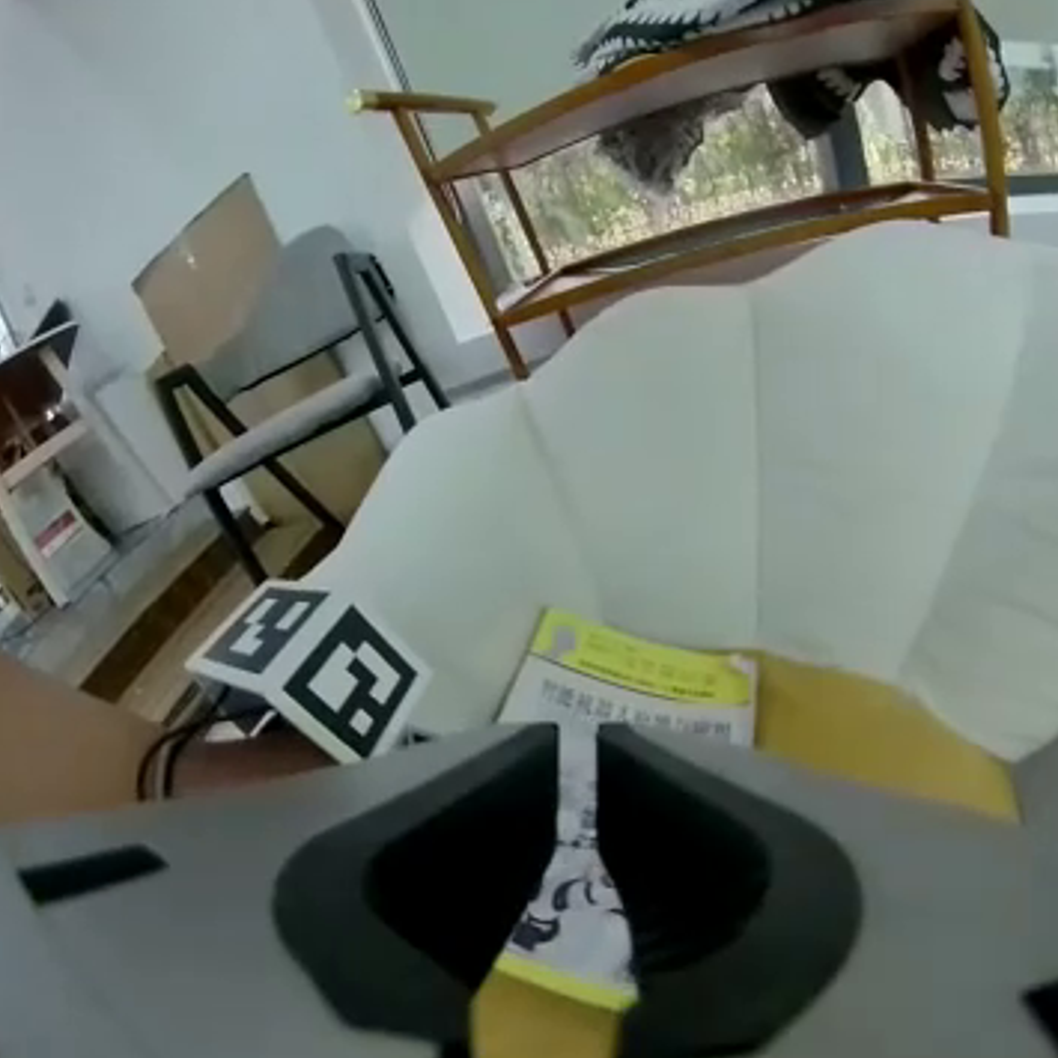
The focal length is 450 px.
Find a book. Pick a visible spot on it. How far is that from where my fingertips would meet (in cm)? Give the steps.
Where the fingertips would meet: at (541, 717), depth: about 10.7 cm
Book: at (624, 680), depth: about 34.7 cm
Forward = object depth - fingertip depth = 34.7 - 10.7 = 24.0 cm
Right of the fingertips: about 5.2 cm
Down from the fingertips: about 8.8 cm
Total distance = sqrt(forward^2 + right^2 + down^2) = sqrt(24.0^2 + 5.2^2 + 8.8^2) = 26.1 cm
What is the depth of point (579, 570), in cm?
41.3
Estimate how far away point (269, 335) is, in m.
0.864
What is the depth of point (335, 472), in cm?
123.9
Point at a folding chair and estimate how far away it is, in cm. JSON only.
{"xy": [305, 308], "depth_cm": 87.0}
